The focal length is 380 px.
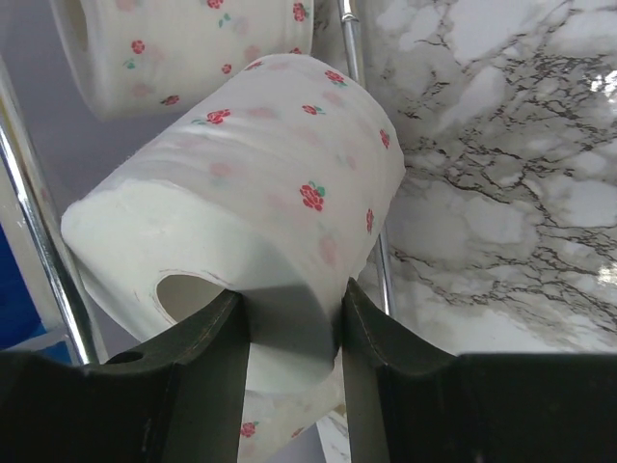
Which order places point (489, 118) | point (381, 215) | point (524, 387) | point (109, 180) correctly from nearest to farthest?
point (524, 387) → point (109, 180) → point (381, 215) → point (489, 118)

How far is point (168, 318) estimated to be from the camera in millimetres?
148

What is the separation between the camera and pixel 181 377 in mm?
63

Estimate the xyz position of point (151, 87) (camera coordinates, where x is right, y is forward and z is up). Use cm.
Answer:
(-8.2, 19.3, 7.7)

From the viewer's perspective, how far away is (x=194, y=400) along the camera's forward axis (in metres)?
0.070

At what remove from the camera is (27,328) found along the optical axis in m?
0.147

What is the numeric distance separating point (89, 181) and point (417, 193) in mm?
282

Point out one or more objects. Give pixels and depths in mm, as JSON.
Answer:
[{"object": "white red-dotted roll", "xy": [270, 165], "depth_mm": 118}, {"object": "shelf bar", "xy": [357, 58], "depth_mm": 218}]

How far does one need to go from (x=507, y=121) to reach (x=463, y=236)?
68 mm

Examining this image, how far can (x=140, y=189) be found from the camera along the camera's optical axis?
10.7 centimetres

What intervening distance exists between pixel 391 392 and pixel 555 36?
17.3 centimetres

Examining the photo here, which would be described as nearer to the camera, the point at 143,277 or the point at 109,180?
the point at 109,180

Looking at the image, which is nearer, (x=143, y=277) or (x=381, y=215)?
(x=143, y=277)

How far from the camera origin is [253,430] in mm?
218

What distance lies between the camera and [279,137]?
12.8 centimetres

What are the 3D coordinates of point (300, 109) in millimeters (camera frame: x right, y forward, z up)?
(-4, 143, 48)

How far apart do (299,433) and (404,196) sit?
171 mm

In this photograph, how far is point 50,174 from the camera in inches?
12.38
